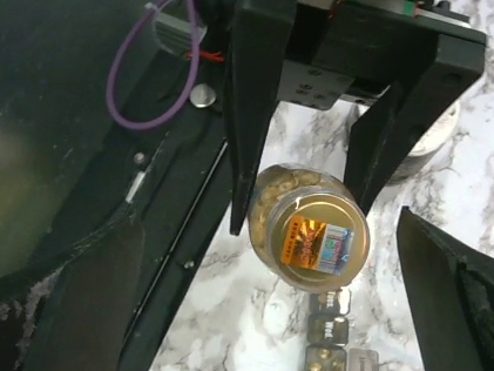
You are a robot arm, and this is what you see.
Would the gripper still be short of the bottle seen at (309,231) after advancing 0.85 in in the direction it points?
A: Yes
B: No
B: No
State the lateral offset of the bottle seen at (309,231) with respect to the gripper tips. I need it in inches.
Right 0.6 in.
